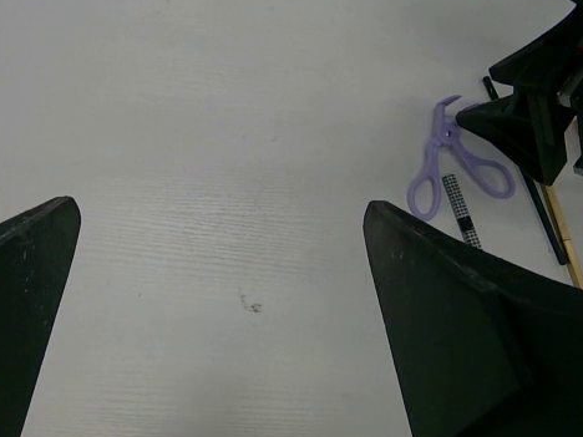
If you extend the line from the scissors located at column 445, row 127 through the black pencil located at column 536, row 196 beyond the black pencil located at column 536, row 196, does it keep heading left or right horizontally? right
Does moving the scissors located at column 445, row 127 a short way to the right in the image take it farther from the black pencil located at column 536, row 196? no
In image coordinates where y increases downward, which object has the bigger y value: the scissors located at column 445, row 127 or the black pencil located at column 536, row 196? the black pencil
